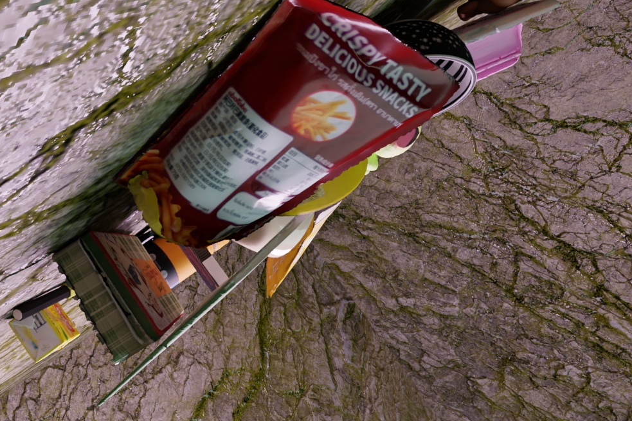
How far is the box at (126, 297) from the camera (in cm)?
59.4
